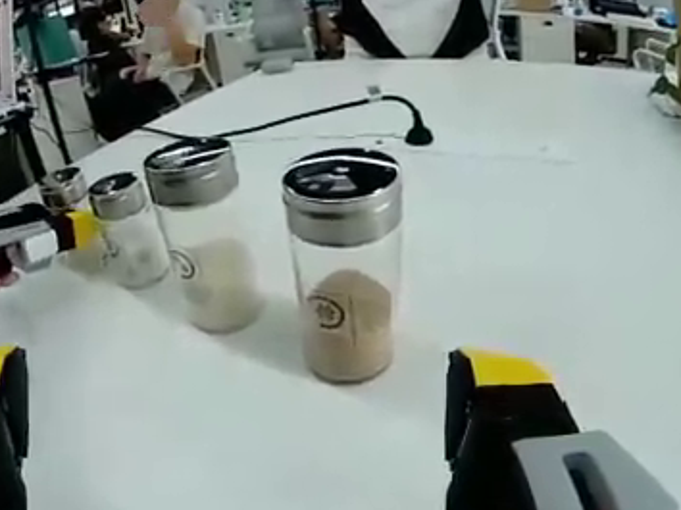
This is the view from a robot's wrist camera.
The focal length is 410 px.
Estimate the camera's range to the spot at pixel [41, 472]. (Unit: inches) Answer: 6.4 inches
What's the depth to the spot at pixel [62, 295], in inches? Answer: 11.5 inches
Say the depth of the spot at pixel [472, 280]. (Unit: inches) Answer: 11.5 inches
